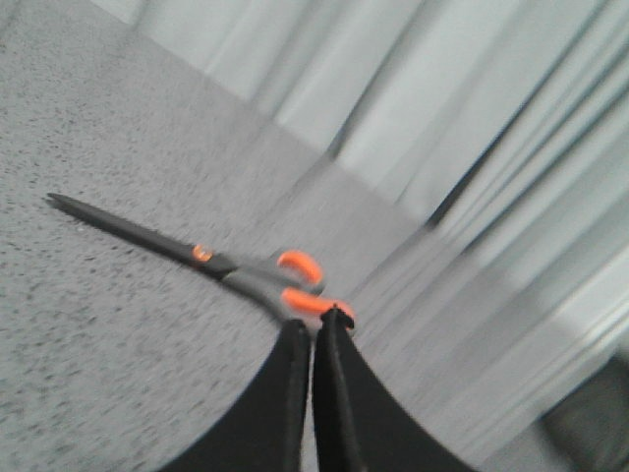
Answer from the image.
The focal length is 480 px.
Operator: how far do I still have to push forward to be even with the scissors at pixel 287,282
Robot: 7.3in
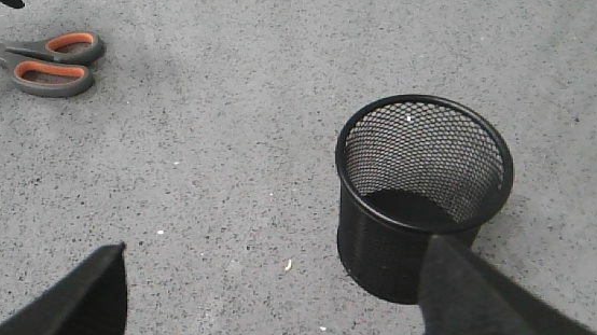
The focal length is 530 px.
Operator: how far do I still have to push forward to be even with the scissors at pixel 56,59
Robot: 14.2in
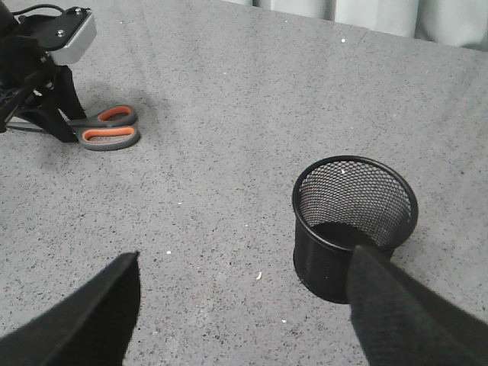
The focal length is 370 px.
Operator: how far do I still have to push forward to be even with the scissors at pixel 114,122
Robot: 14.4in
